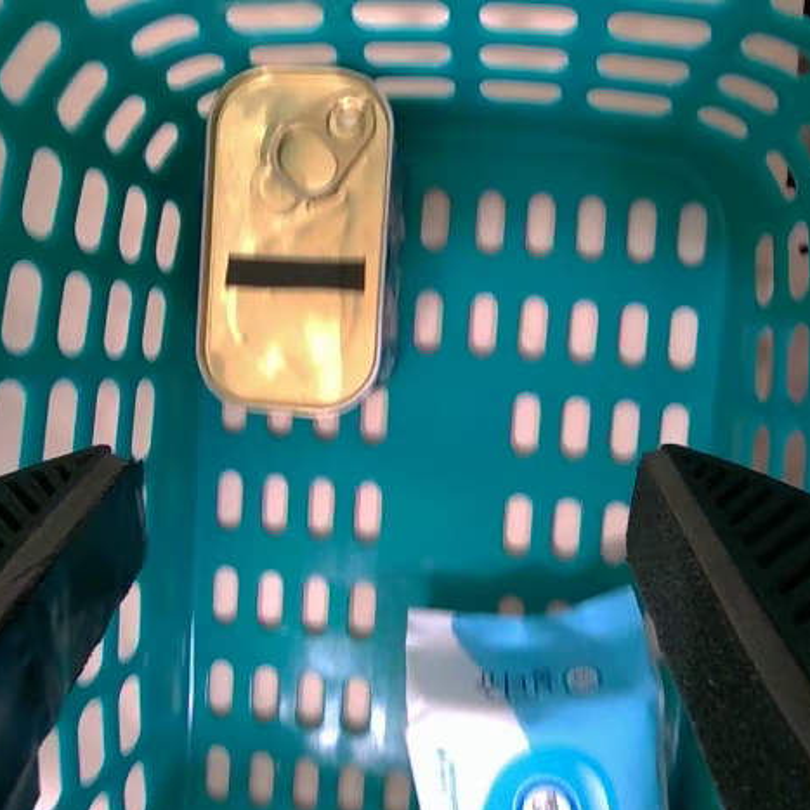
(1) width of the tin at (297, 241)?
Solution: Probably around 5.6 centimetres.
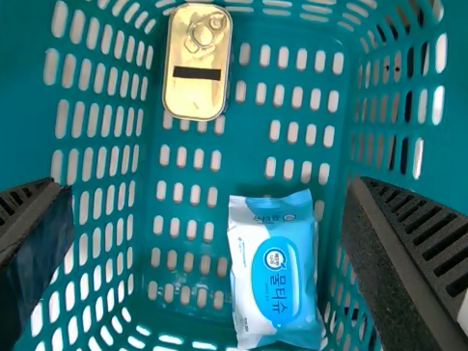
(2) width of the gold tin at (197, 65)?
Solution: Probably around 5.8 centimetres.
